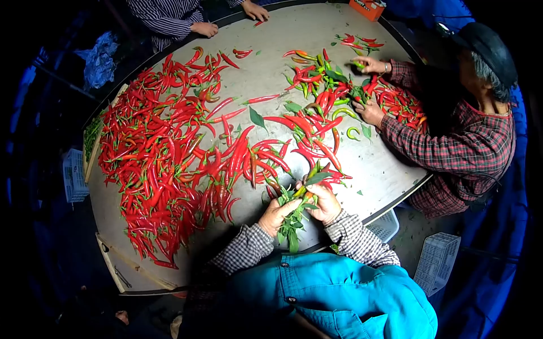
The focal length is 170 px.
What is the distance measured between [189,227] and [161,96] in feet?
2.03

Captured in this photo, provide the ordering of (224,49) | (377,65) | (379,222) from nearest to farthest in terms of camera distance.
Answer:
1. (377,65)
2. (224,49)
3. (379,222)

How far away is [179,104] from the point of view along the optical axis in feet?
2.06

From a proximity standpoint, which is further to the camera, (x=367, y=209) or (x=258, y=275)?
(x=367, y=209)

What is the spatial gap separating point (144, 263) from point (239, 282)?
659 mm

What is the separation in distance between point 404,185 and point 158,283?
44.18 inches

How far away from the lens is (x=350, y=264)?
0.853 ft

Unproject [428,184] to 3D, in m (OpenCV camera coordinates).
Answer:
(0.681, 0.057, 0.531)

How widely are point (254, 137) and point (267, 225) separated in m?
0.34

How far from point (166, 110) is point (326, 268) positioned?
814 mm

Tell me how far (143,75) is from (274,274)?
1.09 m

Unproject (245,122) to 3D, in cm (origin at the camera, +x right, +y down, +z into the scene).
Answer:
(-9.9, -17.9, 61.5)

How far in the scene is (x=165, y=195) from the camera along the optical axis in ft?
1.75

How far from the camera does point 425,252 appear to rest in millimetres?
1132

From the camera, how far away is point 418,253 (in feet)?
3.86

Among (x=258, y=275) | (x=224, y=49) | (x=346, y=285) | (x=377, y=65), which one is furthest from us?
(x=224, y=49)

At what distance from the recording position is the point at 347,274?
228 mm

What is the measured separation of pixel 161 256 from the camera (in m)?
0.56

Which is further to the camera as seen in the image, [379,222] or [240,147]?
[379,222]

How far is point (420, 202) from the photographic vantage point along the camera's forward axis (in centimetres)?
60.3

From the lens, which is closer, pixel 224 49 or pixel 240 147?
pixel 240 147

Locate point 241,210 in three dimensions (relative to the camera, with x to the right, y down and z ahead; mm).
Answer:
(-110, 134, 583)

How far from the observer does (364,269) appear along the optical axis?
0.24m
